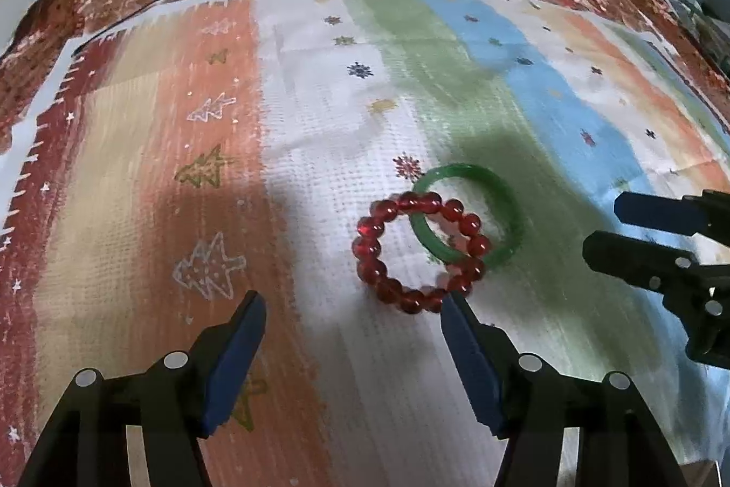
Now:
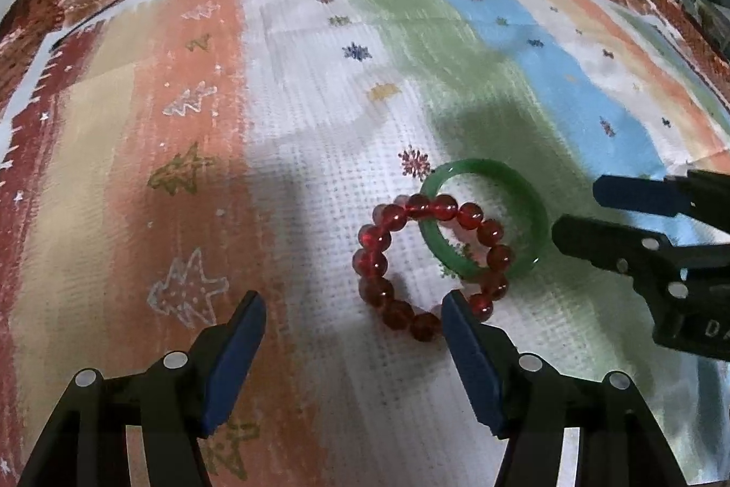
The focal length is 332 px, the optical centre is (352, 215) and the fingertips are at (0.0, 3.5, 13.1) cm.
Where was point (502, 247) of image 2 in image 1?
[480, 237]
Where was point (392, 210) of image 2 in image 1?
[387, 204]
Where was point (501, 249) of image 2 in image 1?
[480, 239]
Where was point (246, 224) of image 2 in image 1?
[262, 213]
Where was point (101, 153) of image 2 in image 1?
[128, 152]
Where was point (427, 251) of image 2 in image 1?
[416, 240]
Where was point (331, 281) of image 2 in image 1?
[332, 262]
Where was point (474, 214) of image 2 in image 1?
[456, 208]
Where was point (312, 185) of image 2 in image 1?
[318, 183]
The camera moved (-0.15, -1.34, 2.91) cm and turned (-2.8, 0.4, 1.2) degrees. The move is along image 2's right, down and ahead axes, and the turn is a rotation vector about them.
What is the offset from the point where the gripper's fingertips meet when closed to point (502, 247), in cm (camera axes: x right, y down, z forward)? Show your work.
Match in image 1: (480, 237)
Lens distortion: small
Corrected for the turn = (480, 237) rotated by (2.8, -0.4, -1.2) degrees = (477, 218)
Shift in y = 218 − 247 = -29 px
Pixels from centre = 218 − 215 = 3 px
Depth = (focal length × move down − pixels from centre × move ahead) ÷ shift = (332 × (-1.34) − 3 × 2.91) ÷ (-29) = (-444.88 − 8.73) ÷ (-29) = -453.61 ÷ (-29) = 15.6 cm
Right of the camera ≈ 7.7 cm
Down from the camera ≈ 1.6 cm
From the fingertips = (right, down, depth) − fingertips = (7.7, 1.6, 15.6) − (0.0, 3.5, 13.1) = (7.7, -1.9, 2.5) cm
Between the fingers? no
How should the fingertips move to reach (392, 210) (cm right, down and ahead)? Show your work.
Match in image 1: (387, 204)
Lens distortion: small
Corrected for the turn = (387, 204) rotated by (2.8, -0.4, -1.2) degrees = (384, 187)
Shift in y = 187 − 210 = -23 px
Pixels from centre = 187 − 215 = -28 px
Depth = (focal length × move down − pixels from centre × move ahead) ÷ shift = (332 × (-1.34) − (-28) × 2.91) ÷ (-23) = (-444.88 − (-81.48)) ÷ (-23) = -363.4 ÷ (-23) = 15.8 cm
Right of the camera = (x − centre x) × depth ÷ focal length = (392 − 352) × 15.8 ÷ 332 = 1.9 cm
Down from the camera = (y − centre y) × depth ÷ focal length = (210 − 215) × 15.8 ÷ 332 = -0.2 cm
From the fingertips = (right, down, depth) − fingertips = (1.9, -0.2, 15.8) − (0.0, 3.5, 13.1) = (1.9, -3.7, 2.7) cm
Between the fingers? no
